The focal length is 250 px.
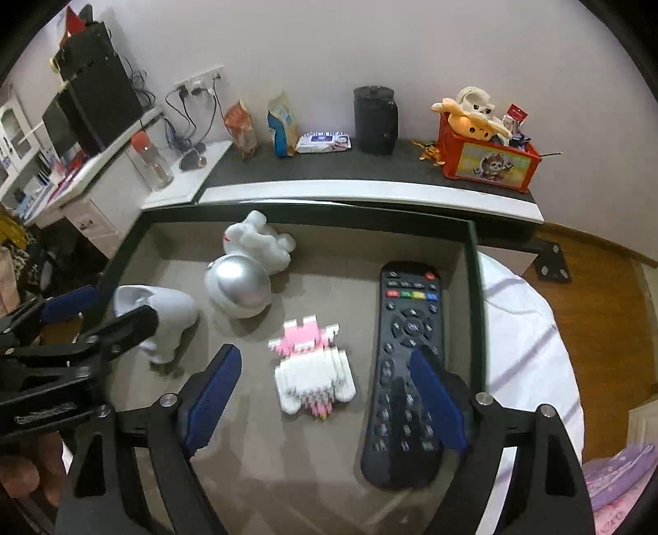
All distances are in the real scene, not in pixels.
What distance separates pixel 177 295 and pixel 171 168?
1.047 m

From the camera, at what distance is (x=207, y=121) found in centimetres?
83.4

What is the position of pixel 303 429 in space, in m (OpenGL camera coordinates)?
(-0.013, -0.092, -0.140)

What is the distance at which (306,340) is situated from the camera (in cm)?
14.2

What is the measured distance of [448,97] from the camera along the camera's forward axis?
634 millimetres

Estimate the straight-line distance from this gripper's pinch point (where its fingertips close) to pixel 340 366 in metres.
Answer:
0.013

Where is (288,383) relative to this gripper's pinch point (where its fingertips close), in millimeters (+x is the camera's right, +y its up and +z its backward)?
(-21, -20, -3)

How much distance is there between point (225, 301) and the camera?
156mm

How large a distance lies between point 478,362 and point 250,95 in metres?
1.042

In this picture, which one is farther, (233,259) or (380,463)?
(233,259)

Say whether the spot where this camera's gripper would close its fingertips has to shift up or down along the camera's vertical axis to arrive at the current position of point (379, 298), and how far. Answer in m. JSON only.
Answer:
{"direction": "up", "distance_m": 0.025}

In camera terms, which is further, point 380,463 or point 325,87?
point 325,87

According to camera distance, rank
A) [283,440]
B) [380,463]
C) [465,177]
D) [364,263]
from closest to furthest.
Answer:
1. [380,463]
2. [283,440]
3. [364,263]
4. [465,177]

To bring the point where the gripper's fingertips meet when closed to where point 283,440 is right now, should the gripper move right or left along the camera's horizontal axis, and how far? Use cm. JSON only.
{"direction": "left", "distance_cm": 2.7}

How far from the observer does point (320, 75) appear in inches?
25.90

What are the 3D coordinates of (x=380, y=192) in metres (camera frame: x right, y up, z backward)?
(0.160, 0.255, -0.685)

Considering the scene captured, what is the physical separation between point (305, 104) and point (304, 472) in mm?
1005

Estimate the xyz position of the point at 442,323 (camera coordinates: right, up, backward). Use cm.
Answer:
(7.7, -2.7, -15.1)

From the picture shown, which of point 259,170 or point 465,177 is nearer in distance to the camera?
point 465,177

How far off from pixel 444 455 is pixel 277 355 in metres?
0.125

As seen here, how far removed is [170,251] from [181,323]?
105mm

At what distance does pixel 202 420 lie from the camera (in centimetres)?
6.7

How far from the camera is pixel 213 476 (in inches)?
4.92

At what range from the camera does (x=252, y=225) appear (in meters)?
0.162

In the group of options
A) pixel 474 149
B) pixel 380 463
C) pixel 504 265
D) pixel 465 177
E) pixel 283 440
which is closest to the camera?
pixel 380 463

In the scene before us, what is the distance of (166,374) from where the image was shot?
0.167m

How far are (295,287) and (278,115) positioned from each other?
767 mm
